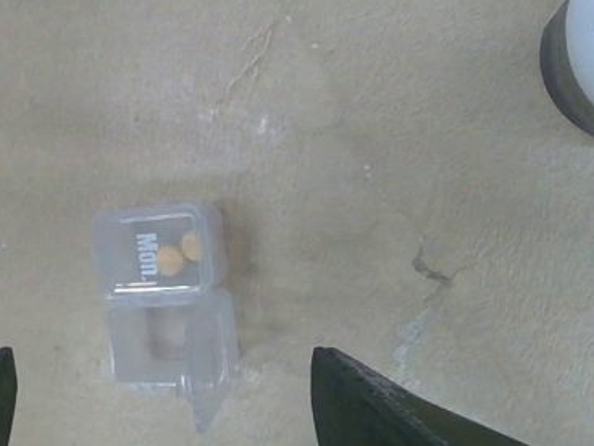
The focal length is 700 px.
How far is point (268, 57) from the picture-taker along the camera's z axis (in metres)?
0.224

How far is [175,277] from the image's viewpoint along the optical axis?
217 millimetres

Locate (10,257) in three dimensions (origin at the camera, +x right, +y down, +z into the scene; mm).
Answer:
(-109, 14, 255)

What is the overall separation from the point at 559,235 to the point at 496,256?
1.7 cm

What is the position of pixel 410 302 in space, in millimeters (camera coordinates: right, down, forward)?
(33, 24, 224)

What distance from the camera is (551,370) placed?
21.8cm

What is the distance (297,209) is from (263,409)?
6.8cm

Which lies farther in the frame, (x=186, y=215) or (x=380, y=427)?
(x=186, y=215)

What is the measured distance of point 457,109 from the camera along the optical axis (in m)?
0.214

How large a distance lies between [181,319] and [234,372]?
0.028 meters

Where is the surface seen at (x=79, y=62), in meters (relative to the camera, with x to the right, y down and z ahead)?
(-0.077, -0.057, 0.239)

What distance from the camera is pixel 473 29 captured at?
0.690ft

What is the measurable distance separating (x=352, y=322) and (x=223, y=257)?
0.045 metres

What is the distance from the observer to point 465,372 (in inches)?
8.80

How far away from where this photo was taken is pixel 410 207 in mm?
221

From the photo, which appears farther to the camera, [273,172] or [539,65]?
[273,172]

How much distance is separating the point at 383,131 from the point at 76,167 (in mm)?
108

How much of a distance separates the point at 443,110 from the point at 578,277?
2.33 inches

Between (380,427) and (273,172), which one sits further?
(273,172)

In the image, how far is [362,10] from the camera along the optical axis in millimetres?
216

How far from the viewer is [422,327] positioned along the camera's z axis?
22.5 cm

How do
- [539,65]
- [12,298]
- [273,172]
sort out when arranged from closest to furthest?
1. [539,65]
2. [273,172]
3. [12,298]

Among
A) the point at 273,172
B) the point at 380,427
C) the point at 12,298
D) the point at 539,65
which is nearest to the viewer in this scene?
the point at 380,427
